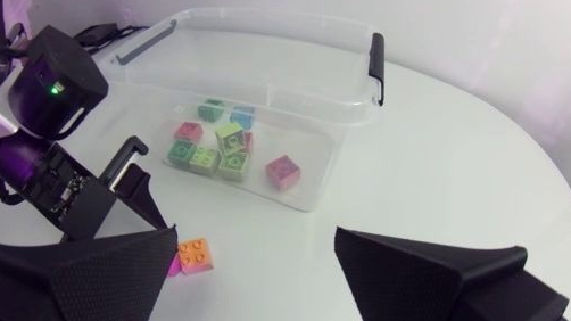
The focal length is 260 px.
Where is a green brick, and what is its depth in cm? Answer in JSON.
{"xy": [232, 170], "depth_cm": 32.2}
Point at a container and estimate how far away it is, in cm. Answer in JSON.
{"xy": [304, 60], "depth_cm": 31.3}
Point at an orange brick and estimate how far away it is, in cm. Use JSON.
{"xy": [195, 254], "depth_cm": 25.8}
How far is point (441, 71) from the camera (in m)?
0.50
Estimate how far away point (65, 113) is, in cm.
13.3
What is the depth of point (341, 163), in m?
0.35
